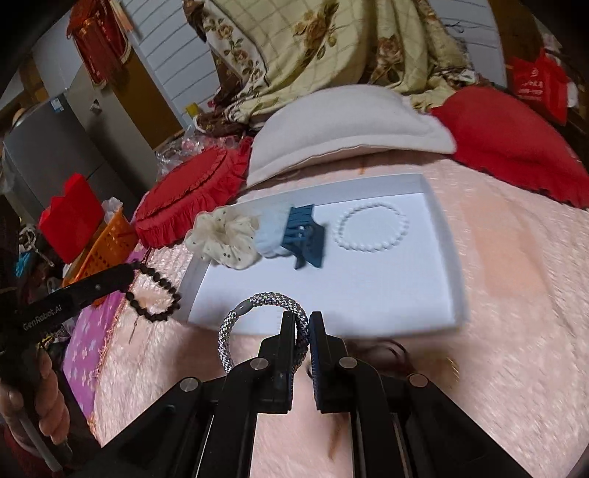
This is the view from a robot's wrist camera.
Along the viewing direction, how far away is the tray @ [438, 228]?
Approximately 221 millimeters
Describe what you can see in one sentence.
A black gripper holds a braided grey ring-shaped band over a bed with a pink cover, where a shallow white tray holds a few hair accessories and a beaded bracelet, with cushions and a patterned blanket behind.
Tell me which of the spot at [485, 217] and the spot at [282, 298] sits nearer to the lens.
The spot at [282, 298]
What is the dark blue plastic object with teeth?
A hair claw clip
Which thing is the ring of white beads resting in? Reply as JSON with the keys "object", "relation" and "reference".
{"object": "white bead bracelet", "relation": "in", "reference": "white tray"}
